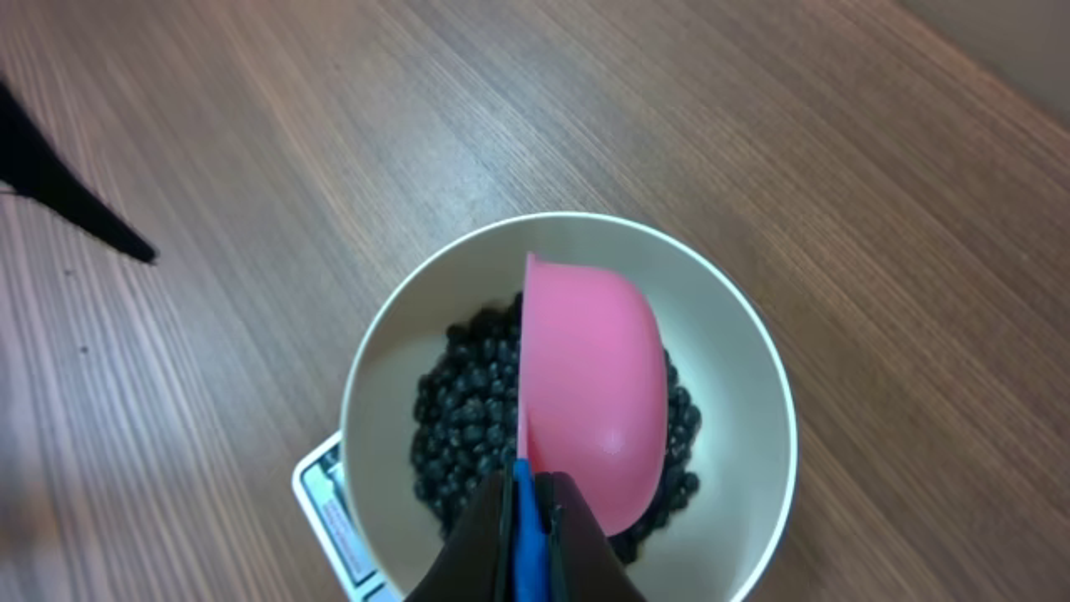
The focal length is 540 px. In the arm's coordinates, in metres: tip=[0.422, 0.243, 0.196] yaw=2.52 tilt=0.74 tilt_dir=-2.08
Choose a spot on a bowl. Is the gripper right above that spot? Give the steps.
Bowl: pixel (704, 557)
Going straight down, the gripper lands at: (567, 482)
Offset right in the picture ≈ 0.054 m
Offset up in the picture ≈ -0.026 m
Picture right, in the arm's axes = (cos(yaw), sin(yaw)) = (cos(2.52), sin(2.52)) = (-0.813, 0.582)
Picture up, in the arm's axes = (-sin(yaw), cos(yaw)) = (-0.582, -0.813)
Move = offset right × picture right + offset up × picture up = 0.054 × (-0.813, 0.582) + (-0.026) × (-0.582, -0.813) = (-0.029, 0.053) m
Target = tip + move = (0.422, 0.243) + (-0.029, 0.053) = (0.393, 0.296) m
Distance to move = √((-0.029)² + 0.053²) = 0.060 m
Lined up (within 0.02 m)? 0.060 ≥ 0.02, so no
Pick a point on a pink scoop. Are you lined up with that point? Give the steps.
Pink scoop: pixel (592, 360)
Going straight down, the gripper lands at: (567, 482)
Offset right in the picture ≈ 0.011 m
Offset up in the picture ≈ 0.029 m
Picture right, in the arm's axes = (cos(yaw), sin(yaw)) = (cos(2.52), sin(2.52)) = (-0.813, 0.582)
Picture up, in the arm's axes = (-sin(yaw), cos(yaw)) = (-0.582, -0.813)
Move = offset right × picture right + offset up × picture up = 0.011 × (-0.813, 0.582) + 0.029 × (-0.582, -0.813) = (-0.026, -0.017) m
Target = tip + move = (0.422, 0.243) + (-0.026, -0.017) = (0.396, 0.226) m
Distance to move = √((-0.026)² + (-0.017)²) = 0.031 m
Lined up (within 0.02 m)? 0.031 ≥ 0.02, so no
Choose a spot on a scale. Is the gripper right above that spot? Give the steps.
Scale: pixel (318, 474)
Going straight down, the gripper lands at: (567, 482)
Offset right in the picture ≈ -0.134 m
Offset up in the picture ≈ 0.002 m
Picture right, in the arm's axes = (cos(yaw), sin(yaw)) = (cos(2.52), sin(2.52)) = (-0.813, 0.582)
Picture up, in the arm's axes = (-sin(yaw), cos(yaw)) = (-0.582, -0.813)
Move = offset right × picture right + offset up × picture up = -0.134 × (-0.813, 0.582) + 0.002 × (-0.582, -0.813) = (0.108, -0.080) m
Target = tip + move = (0.422, 0.243) + (0.108, -0.080) = (0.530, 0.163) m
Distance to move = √(0.108² + (-0.080)²) = 0.134 m
Lined up (within 0.02 m)? 0.134 ≥ 0.02, so no
